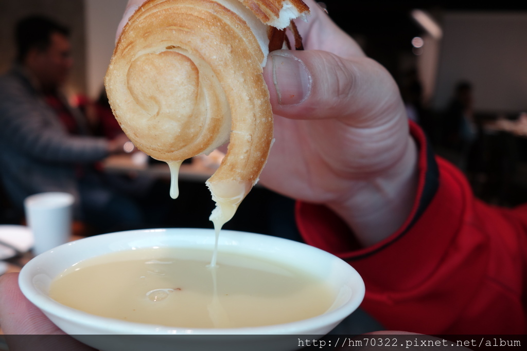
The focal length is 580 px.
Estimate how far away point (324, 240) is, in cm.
71.6
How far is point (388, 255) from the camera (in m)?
0.66
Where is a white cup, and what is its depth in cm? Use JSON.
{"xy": [49, 219], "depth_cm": 82.3}
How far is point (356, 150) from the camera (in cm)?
67.2
